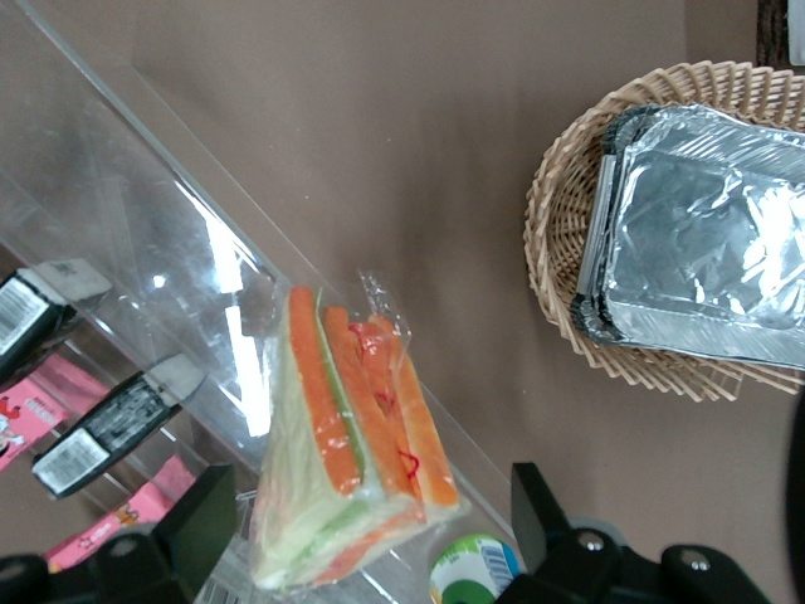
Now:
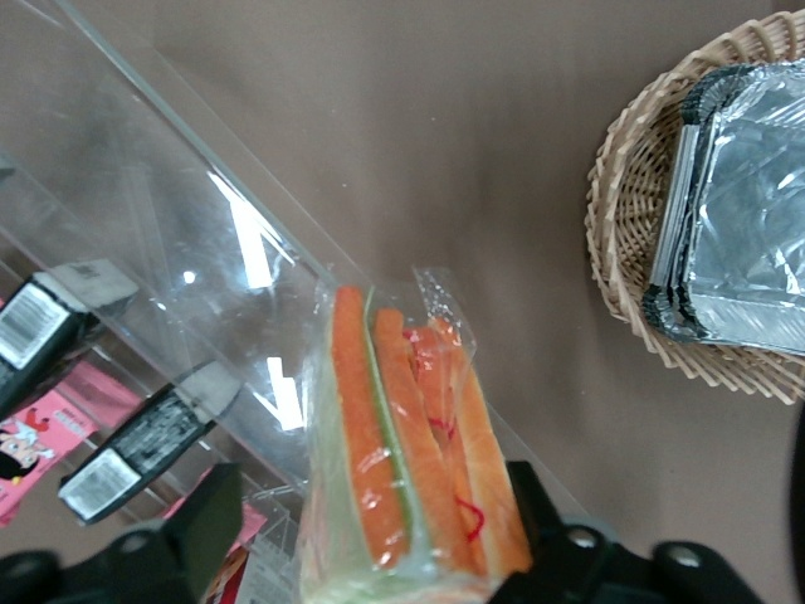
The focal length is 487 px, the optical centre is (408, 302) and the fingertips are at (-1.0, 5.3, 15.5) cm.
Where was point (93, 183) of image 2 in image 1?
[75, 191]
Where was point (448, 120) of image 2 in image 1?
[403, 140]
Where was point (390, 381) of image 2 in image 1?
[341, 363]
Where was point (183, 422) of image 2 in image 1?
[150, 405]
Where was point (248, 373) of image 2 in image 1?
[210, 362]
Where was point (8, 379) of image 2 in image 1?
out of view
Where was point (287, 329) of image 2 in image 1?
[247, 321]
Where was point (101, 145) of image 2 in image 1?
[83, 159]
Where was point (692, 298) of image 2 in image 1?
[610, 306]
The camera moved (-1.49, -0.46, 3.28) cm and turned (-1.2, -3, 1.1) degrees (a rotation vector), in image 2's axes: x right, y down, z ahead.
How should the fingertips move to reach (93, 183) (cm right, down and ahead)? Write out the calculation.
Match in image 1: (75, 191)
Lens distortion: small, but the shift is too small to rely on once the turn is undone
Depth by eye ~ 18.4 cm
Right of the camera ~ -12.1 cm
Down from the camera ~ -4.6 cm
From the fingertips = (right, down, depth) - fingertips = (-12.1, -4.6, 18.4) - (-1.0, 5.3, 15.5) = (-11.1, -9.9, 2.9) cm
Between the fingers? no
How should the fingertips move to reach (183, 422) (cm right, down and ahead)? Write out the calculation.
Match in image 1: (150, 405)
Lens distortion: small
With the camera's turn undone = (150, 405) rotated by (1.2, 3, -1.1) degrees = (185, 396)
Shift in y = 396 - 422 = -26 px
Pixels from centre = 396 - 302 = 94 px
Depth = (focal length * move down - pixels from centre * move ahead) / shift = (487 * (-0.46) - 94 * 3.28) / (-26) = (-224.02 - 308.32) / (-26) = -532.34 / (-26) = 20.5 cm
Right of the camera = (x - centre x) * depth / focal length = (183 - 408) * 20.5 / 487 = -9.5 cm
Down from the camera = (y - centre y) * depth / focal length = (422 - 302) * 20.5 / 487 = 5.1 cm
From the fingertips = (right, down, depth) - fingertips = (-9.5, 5.1, 20.5) - (-1.0, 5.3, 15.5) = (-8.5, -0.2, 5.0) cm
Between the fingers? no
